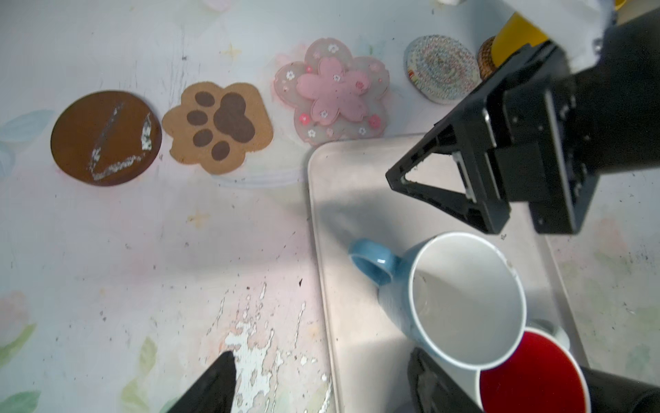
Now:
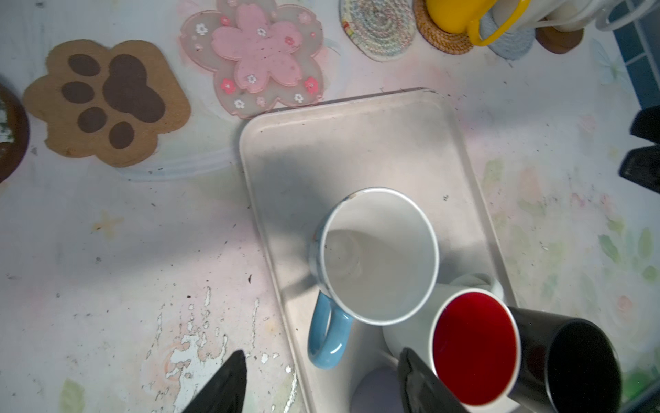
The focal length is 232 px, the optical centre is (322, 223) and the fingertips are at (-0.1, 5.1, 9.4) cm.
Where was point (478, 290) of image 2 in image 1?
[538, 333]
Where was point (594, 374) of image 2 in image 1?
out of view
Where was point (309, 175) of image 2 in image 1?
[364, 198]
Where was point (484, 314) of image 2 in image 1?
[546, 361]
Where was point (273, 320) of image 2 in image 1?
[315, 325]
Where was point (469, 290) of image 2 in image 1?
[528, 331]
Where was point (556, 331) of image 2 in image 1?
[638, 398]
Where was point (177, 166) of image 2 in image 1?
[256, 178]
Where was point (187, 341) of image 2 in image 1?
[240, 328]
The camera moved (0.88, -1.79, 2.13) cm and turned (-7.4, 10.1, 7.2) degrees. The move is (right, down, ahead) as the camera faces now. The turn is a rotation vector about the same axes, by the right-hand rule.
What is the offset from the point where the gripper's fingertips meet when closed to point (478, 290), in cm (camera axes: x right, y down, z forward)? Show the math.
Same point in image 1: (538, 333)
Lens distortion: small, but non-square pixels can throw off triangulation
Depth by eye: about 18.8 cm
Right of the camera: about 12.7 cm
Down from the camera: about 5.1 cm
Offset = (right, down, depth) - fingertips = (12.7, 5.1, 18.8) - (-0.1, 5.1, 9.4) = (12.8, 0.0, 9.4) cm
Between the fingers? no
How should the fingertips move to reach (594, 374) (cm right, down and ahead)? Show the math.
Same point in image 1: out of view, so can't triangulate
Depth by eye: about 20.0 cm
Right of the camera: about 23.7 cm
Down from the camera: about 12.1 cm
Offset = (right, down, depth) - fingertips = (23.7, 12.1, 20.0) - (-0.1, 5.1, 9.4) = (23.8, 7.0, 10.6) cm
Between the fingers? no
